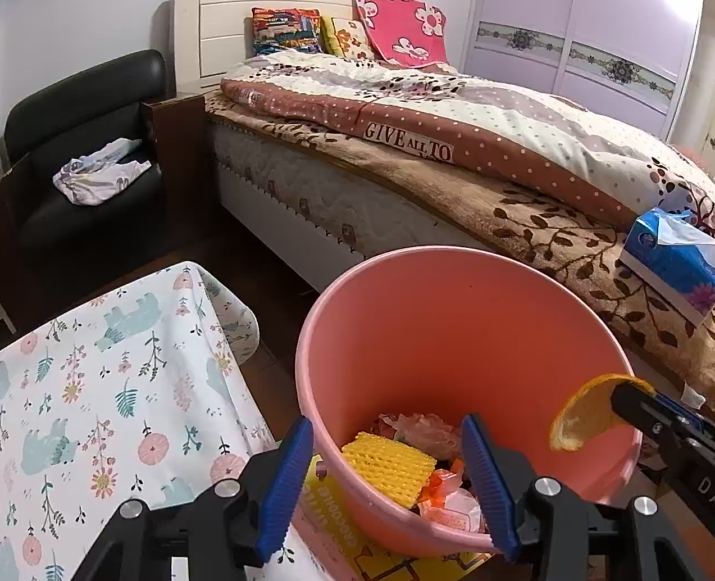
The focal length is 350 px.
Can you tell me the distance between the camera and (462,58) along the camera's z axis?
7.931 ft

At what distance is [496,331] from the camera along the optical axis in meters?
0.284

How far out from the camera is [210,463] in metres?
0.159

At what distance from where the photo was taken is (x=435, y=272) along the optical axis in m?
0.272

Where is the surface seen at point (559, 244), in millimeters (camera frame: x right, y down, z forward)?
(238, -62, 361)

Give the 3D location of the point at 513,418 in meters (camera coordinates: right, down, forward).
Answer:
(0.153, 0.124, 0.299)

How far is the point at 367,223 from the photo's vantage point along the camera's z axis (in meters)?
0.609

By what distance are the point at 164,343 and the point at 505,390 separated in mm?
299

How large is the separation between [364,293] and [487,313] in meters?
0.113

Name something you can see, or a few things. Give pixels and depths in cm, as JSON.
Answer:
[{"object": "pink bin", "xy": [370, 313], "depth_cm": 25.8}]

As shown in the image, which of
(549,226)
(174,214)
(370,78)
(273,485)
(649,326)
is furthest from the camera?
(174,214)

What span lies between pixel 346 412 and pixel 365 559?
0.162 m

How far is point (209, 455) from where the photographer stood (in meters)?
0.162

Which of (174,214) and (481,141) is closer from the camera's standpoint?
(481,141)

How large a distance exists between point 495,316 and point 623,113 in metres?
2.497

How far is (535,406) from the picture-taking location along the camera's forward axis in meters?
0.272

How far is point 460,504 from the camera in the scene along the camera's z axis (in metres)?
0.247

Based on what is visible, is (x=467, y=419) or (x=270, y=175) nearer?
(x=467, y=419)
